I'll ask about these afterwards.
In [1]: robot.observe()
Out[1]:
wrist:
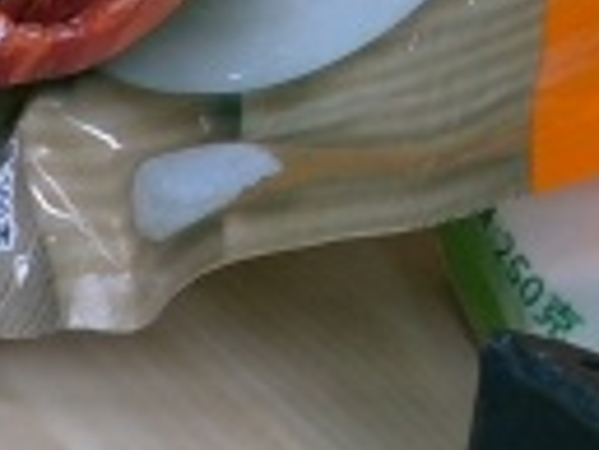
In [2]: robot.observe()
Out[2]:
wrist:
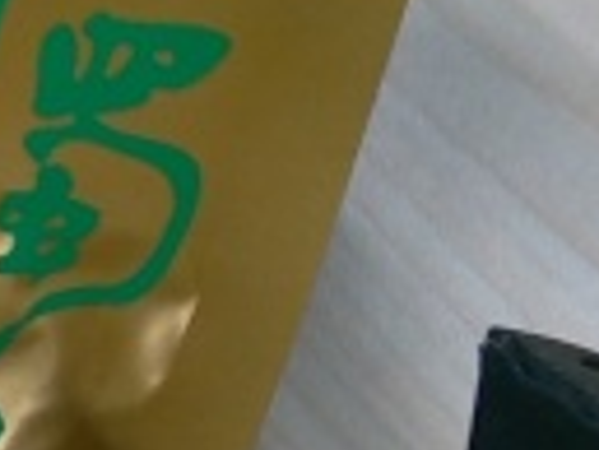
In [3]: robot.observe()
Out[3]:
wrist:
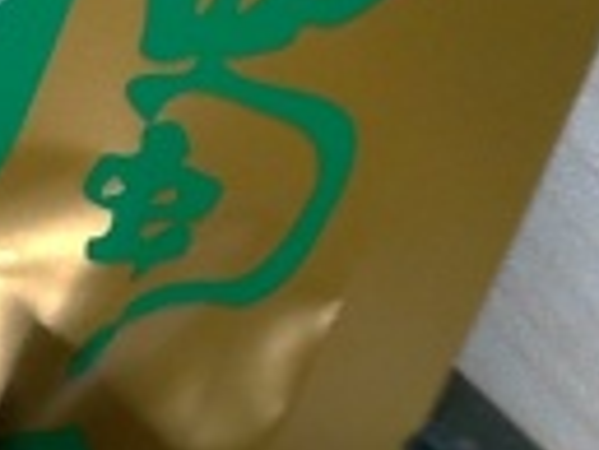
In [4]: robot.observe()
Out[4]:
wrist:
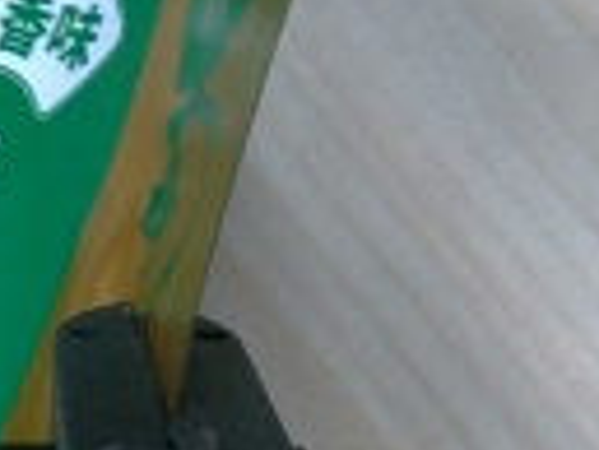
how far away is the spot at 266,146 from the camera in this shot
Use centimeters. 16.3 centimeters.
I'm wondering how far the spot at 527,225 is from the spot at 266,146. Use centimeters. 4.0 centimeters.
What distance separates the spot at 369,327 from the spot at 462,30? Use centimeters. 4.8 centimeters.
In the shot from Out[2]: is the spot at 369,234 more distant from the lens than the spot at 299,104 Yep.
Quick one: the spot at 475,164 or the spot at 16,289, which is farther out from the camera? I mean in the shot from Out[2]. The spot at 475,164.
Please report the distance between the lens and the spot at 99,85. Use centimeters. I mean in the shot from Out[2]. 13.2 centimeters.
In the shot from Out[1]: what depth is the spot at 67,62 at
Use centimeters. 17.1 centimeters.
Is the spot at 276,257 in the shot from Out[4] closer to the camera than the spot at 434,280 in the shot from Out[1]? Yep.
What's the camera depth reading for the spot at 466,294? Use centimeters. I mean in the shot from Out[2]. 16.7 centimeters.
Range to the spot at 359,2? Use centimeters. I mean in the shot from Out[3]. 9.8 centimeters.
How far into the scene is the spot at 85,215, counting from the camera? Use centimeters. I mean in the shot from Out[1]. 16.5 centimeters.
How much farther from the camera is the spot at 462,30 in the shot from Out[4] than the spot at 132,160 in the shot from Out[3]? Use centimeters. 8.7 centimeters.
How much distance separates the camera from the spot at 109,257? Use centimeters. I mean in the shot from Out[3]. 8.0 centimeters.
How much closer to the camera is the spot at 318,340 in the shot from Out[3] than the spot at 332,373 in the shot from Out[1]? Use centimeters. 8.7 centimeters.
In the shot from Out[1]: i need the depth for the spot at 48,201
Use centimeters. 16.7 centimeters.
